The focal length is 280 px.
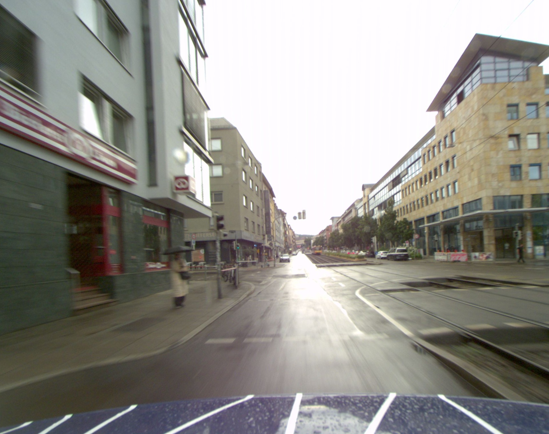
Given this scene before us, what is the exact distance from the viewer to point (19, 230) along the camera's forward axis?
6610 mm

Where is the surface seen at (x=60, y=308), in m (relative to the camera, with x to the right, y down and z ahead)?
(-5.21, 2.29, 7.10)

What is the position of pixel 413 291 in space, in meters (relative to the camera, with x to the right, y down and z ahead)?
(5.47, 2.89, 10.03)

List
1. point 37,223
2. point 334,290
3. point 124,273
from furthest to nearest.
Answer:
point 334,290, point 124,273, point 37,223

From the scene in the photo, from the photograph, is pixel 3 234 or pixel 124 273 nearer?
pixel 3 234

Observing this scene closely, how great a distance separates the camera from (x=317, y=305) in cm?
869

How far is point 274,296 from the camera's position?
441 inches

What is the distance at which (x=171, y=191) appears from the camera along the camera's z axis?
484 inches

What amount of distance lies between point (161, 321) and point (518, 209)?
33026 millimetres

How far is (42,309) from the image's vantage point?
6647 millimetres

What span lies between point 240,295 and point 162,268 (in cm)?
401

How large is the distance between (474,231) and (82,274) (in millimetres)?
38727

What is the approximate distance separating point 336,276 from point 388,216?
36.6 metres

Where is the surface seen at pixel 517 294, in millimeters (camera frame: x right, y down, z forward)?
(7986, 2489, 8049)

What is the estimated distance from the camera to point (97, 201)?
1110 centimetres

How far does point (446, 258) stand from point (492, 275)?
698 inches

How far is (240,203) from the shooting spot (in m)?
34.0

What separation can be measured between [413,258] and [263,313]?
3739cm

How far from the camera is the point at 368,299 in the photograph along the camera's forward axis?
902cm

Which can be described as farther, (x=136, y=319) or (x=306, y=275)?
(x=306, y=275)

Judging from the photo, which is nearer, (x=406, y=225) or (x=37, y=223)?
(x=37, y=223)

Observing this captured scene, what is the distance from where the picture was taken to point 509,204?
2809 cm

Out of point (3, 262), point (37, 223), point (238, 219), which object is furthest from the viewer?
point (238, 219)
